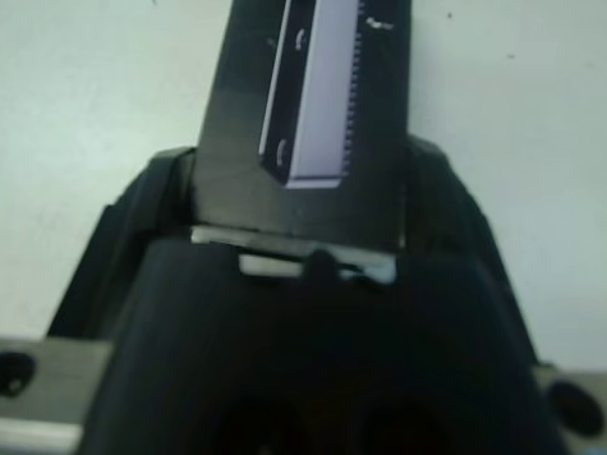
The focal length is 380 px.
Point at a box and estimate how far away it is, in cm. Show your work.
Pixel: (302, 152)
Opposite edges: (218, 63), (406, 87)
Size in the image = sqrt((406 - 218)**2 + (87 - 63)**2) = 190 px
Actual size ~ 5.2 cm
Distance from the camera = focal length * actual size / size in the image = 380 * 5.2 / 190 = 10.4 cm
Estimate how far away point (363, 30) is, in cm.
10.7
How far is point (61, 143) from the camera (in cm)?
13.8
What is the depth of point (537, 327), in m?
0.134
